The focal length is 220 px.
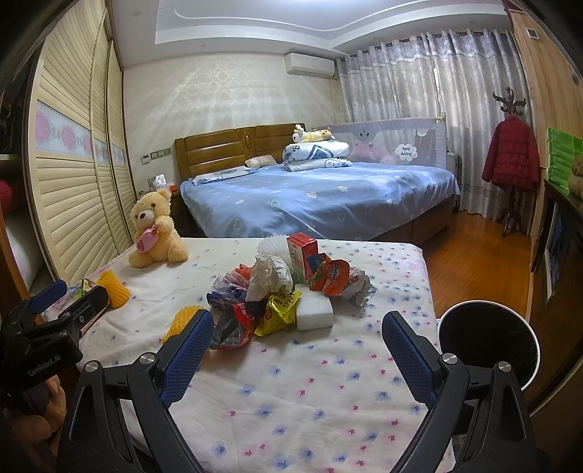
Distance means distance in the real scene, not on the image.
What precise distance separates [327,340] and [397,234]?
99.7 cm

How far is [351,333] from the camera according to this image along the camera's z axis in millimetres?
275

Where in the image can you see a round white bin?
(488,346)

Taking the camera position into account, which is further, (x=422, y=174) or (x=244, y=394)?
(x=422, y=174)

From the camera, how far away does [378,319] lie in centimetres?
28.7

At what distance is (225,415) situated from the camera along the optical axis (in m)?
0.180

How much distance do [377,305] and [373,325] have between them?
0.142ft

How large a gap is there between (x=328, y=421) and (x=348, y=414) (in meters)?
0.021

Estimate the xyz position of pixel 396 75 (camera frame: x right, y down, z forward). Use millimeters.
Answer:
(1262, -2192, 1968)

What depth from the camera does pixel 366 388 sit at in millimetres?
197

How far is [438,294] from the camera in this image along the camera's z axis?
96.1 centimetres

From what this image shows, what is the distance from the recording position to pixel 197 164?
2.201 meters

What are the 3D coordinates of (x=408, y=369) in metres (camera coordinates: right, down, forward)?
(0.048, 0.052, 0.078)

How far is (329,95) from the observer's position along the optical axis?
2.824m

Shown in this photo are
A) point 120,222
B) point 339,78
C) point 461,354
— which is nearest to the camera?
point 461,354

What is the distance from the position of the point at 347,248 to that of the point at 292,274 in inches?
6.73

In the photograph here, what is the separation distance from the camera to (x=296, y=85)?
2.518 metres
